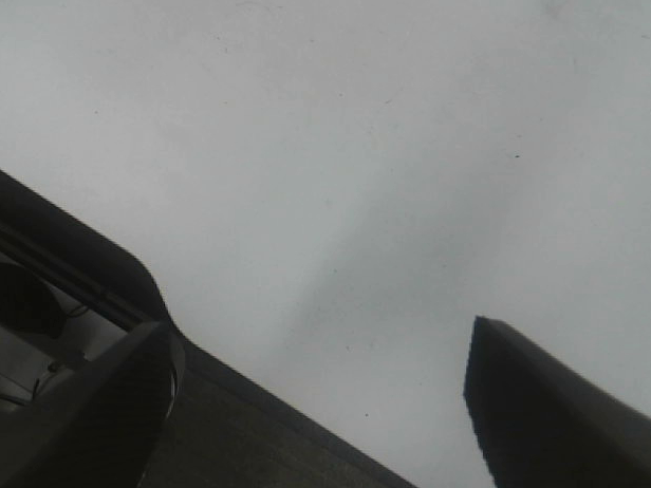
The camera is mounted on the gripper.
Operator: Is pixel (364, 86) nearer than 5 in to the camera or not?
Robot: nope
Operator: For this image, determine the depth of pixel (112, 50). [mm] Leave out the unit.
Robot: 308
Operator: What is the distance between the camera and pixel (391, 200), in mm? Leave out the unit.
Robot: 334
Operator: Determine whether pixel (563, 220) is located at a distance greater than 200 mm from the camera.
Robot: yep
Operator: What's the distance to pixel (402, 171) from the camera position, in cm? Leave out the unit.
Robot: 33.4
